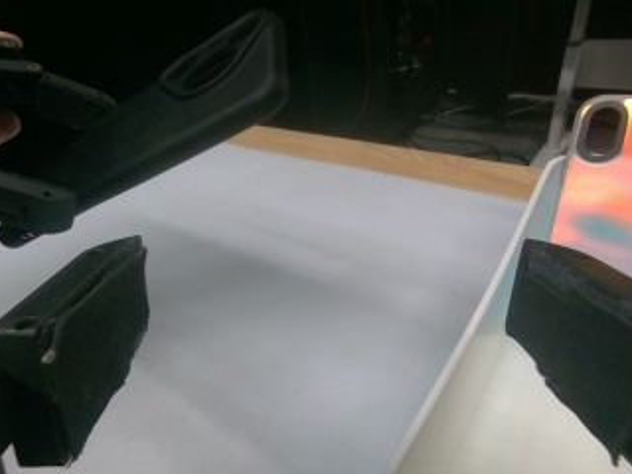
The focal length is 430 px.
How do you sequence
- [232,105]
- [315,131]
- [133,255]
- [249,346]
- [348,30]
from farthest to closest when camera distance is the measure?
[315,131] → [348,30] → [249,346] → [232,105] → [133,255]

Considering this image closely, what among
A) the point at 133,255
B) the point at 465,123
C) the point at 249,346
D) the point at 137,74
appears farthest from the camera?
the point at 465,123

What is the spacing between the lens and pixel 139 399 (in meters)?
0.269

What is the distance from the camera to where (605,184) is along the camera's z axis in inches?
9.57

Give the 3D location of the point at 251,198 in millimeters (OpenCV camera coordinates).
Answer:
(-69, -41, 449)

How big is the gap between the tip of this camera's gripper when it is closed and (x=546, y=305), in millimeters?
52

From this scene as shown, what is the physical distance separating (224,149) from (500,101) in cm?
137.9

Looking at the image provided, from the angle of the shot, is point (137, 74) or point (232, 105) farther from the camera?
point (137, 74)

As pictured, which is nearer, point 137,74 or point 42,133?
point 42,133

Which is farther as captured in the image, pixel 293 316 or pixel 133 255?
pixel 293 316

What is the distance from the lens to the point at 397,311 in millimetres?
304

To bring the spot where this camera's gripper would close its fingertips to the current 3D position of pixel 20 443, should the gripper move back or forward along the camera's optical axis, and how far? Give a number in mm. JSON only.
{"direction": "back", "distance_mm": 49}

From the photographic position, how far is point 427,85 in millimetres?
1957

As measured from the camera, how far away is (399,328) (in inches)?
11.45

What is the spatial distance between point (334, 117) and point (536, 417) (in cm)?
149.2

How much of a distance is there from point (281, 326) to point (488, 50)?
1657 mm

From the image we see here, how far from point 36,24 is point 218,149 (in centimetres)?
79.0

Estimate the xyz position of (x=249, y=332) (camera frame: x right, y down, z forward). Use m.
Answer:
(-0.048, 0.068, 0.303)

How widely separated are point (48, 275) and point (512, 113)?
6.482ft

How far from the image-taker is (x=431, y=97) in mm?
2032

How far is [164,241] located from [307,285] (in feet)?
0.525

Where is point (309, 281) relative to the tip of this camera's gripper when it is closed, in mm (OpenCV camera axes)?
(-6, 27, 225)

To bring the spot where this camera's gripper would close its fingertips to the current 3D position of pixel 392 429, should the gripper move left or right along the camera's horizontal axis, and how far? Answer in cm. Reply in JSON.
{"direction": "right", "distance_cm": 4.1}

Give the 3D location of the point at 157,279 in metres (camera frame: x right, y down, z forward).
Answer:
(-0.139, 0.037, 0.362)

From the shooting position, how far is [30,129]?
3.260 ft

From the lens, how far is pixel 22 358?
0.058 metres

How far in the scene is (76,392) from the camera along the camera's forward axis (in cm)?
6.6
